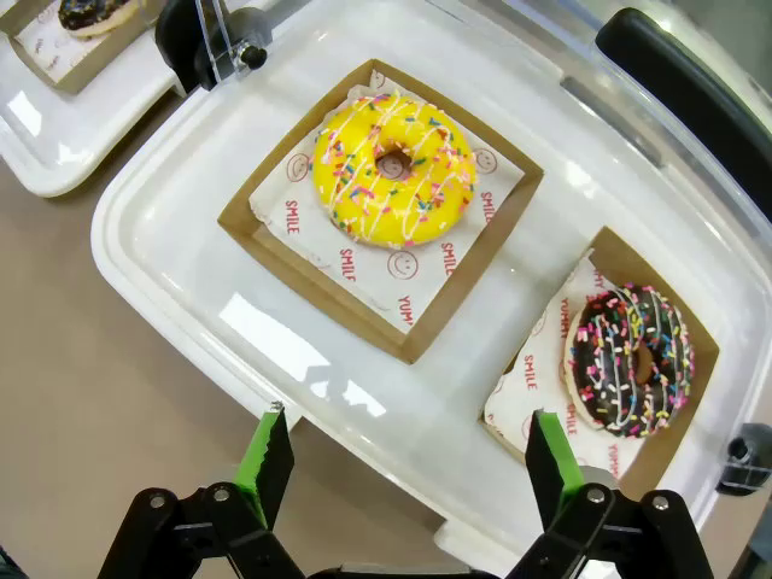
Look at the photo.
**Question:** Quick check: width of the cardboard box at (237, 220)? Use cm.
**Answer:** Approximately 14 cm.

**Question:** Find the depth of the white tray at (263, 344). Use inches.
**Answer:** Approximately 9 in.

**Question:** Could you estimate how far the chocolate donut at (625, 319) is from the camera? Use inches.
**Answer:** Approximately 9 in.

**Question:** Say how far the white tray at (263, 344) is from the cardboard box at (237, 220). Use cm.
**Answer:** Approximately 7 cm.

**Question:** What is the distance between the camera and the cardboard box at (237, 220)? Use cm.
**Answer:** Approximately 23 cm.

